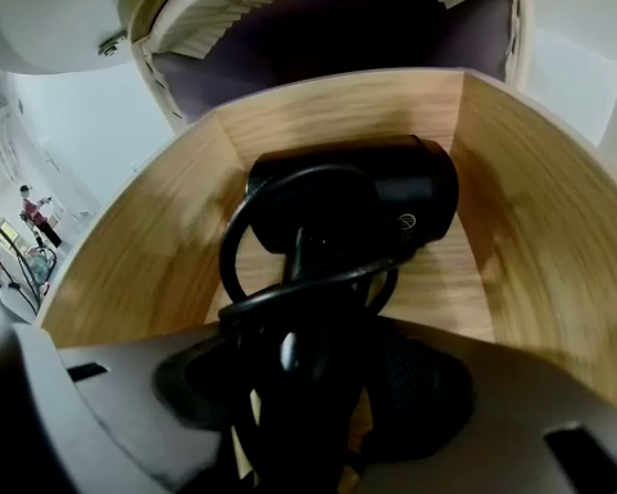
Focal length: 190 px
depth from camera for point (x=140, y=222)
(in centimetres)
9 cm
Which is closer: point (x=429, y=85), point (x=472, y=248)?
point (x=429, y=85)
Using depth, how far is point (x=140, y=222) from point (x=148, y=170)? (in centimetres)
3 cm
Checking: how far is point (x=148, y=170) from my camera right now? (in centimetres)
8 cm
